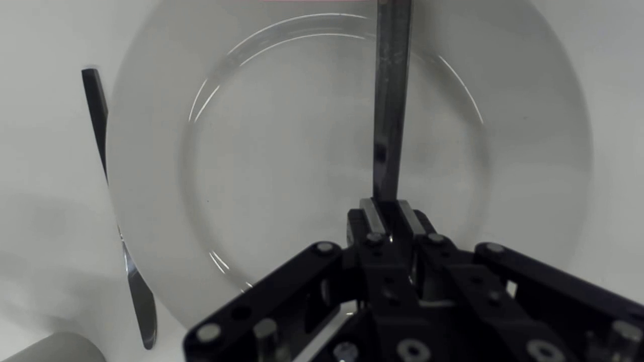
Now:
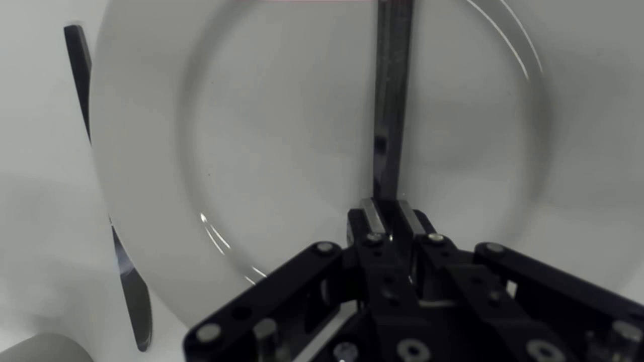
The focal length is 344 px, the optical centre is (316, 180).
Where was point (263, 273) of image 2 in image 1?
[254, 283]
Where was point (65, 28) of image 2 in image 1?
[83, 71]
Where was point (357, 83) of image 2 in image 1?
[332, 128]
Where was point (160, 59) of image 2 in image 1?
[166, 104]
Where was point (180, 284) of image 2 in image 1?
[183, 293]
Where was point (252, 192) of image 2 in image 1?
[244, 215]
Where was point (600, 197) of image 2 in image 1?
[524, 229]
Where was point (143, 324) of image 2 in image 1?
[149, 324]
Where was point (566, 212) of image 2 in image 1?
[499, 239]
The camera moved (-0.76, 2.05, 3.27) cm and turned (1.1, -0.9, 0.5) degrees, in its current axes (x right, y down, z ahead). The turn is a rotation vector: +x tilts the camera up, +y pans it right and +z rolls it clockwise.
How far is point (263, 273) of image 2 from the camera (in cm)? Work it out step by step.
Same point in image 1: (254, 283)
Lens distortion: small
Without the rotation = (254, 283) rotated by (-1.1, 0.9, -0.5) degrees = (260, 290)
Shift in y = 290 - 273 = 17 px
Pixels from centre = 290 - 180 = 110 px
Depth = (focal length * move down - pixels from centre * move ahead) / shift = (344 * 2.05 - 110 * 3.27) / 17 = (705.2 - 359.7) / 17 = 345.5 / 17 = 20.3 cm
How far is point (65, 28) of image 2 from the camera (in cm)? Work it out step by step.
Same point in image 1: (83, 71)
Lens distortion: small
Without the rotation = (83, 71) rotated by (-1.1, 0.9, -0.5) degrees = (91, 81)
Shift in y = 81 - 28 = 53 px
Pixels from centre = 81 - 180 = -99 px
Depth = (focal length * move down - pixels from centre * move ahead) / shift = (344 * 2.05 - (-99) * 3.27) / 53 = (705.2 - (-323.73)) / 53 = 1028.93 / 53 = 19.4 cm
